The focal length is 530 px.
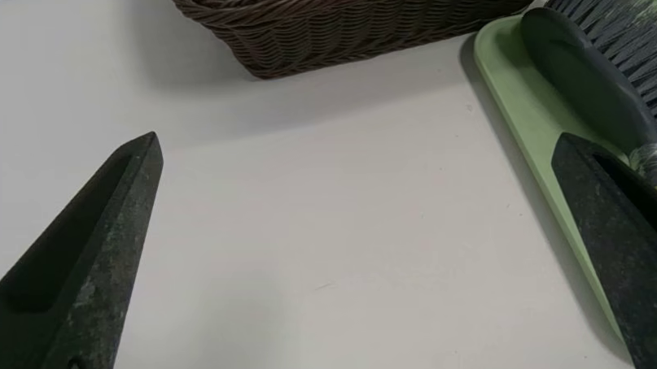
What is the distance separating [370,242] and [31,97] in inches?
11.44

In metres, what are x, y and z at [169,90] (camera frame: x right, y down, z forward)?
(-0.123, -0.073, 0.399)

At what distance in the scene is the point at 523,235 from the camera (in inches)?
12.81

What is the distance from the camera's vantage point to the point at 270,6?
29.6 centimetres

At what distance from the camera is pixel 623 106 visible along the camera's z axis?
0.321 m

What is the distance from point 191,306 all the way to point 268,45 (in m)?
0.175

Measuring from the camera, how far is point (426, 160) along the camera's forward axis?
1.168 ft

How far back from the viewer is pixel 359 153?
0.362 meters

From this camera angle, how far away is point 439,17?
379mm

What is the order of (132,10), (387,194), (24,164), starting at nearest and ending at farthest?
(387,194), (24,164), (132,10)

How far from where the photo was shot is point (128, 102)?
1.298ft

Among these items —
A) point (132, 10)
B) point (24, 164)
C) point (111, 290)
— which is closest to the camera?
point (111, 290)

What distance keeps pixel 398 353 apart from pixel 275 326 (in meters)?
0.070

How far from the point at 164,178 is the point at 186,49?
123mm

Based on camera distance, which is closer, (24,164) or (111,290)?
(111,290)

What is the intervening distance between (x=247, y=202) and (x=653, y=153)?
0.803 feet

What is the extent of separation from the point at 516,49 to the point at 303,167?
0.187m

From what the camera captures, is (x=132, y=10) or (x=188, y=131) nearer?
(x=188, y=131)

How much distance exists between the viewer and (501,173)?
0.348 metres

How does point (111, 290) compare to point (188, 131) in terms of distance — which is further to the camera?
point (188, 131)

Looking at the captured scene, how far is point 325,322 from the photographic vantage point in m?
0.303

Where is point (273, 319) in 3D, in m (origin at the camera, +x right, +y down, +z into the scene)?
(-0.032, 0.078, 0.306)

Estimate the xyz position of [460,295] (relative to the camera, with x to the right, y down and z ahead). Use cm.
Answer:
(7.6, 6.4, 30.8)
